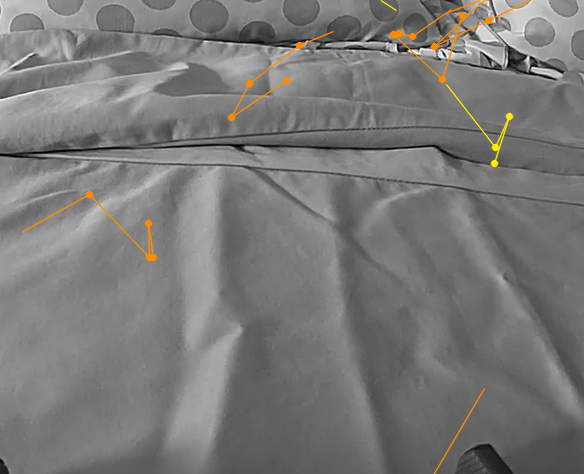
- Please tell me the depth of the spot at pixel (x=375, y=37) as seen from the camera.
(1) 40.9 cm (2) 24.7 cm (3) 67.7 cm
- 1
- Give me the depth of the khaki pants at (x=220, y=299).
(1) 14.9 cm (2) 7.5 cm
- 1
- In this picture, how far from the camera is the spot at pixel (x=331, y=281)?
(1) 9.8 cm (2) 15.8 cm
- 2
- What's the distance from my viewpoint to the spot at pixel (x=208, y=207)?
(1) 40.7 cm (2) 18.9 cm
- 2
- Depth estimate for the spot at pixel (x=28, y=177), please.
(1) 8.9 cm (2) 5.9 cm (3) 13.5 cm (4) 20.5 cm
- 4
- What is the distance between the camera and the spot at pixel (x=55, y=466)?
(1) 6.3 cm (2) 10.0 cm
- 2
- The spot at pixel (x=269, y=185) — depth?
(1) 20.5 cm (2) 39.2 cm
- 1
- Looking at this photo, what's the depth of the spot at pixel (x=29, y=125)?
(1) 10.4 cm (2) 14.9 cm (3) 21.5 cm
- 3
